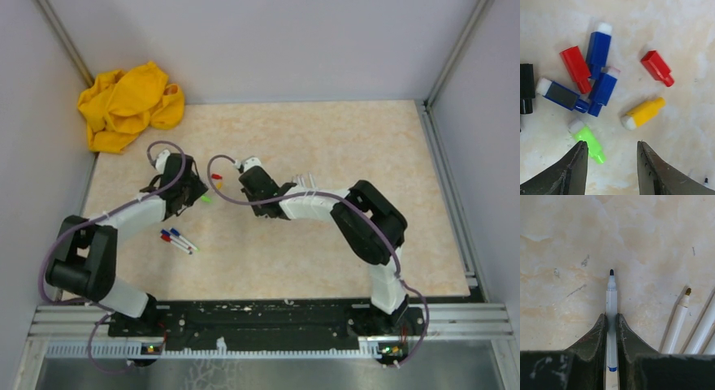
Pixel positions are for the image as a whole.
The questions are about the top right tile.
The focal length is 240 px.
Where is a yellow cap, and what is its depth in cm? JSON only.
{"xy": [642, 112], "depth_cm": 19.9}
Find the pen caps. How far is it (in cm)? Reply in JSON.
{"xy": [604, 88], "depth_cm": 18.0}
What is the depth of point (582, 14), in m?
0.17
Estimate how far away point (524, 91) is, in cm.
15.6
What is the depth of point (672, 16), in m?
0.21
